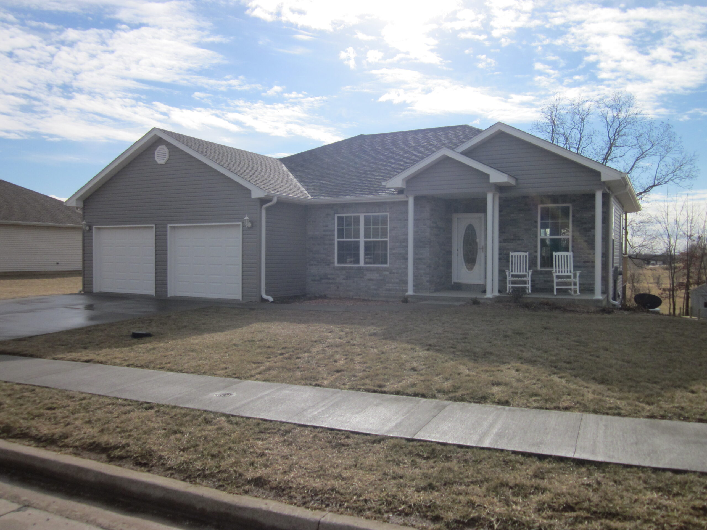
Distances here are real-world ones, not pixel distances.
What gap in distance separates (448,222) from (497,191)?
269 centimetres

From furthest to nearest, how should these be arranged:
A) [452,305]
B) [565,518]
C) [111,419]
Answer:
[452,305] > [111,419] > [565,518]

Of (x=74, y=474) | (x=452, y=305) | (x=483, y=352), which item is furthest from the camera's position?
(x=452, y=305)

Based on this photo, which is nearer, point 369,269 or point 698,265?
point 369,269

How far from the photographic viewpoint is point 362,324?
1113 centimetres

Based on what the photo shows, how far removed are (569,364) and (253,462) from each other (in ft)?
15.5

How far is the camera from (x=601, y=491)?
3.87 meters

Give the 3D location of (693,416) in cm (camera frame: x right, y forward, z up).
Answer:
(333, 543, -149)

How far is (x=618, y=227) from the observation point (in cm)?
1830

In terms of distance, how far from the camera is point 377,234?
1675cm

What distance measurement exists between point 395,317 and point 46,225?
88.9ft

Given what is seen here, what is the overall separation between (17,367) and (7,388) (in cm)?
124

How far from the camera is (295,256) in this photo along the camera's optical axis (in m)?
17.5

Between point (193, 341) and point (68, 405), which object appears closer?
point (68, 405)

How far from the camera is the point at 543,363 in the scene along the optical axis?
7.52m

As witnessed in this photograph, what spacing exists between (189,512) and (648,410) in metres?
4.48

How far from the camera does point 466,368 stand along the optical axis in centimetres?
737

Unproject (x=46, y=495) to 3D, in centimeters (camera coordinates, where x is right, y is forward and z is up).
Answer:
(-259, 467, -194)

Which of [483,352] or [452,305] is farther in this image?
[452,305]

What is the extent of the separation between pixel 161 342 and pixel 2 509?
17.7 ft

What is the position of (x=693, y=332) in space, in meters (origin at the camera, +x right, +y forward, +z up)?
(5.99, 9.76, -1.19)

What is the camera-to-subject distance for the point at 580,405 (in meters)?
5.81

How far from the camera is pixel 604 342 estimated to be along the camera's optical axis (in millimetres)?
8797
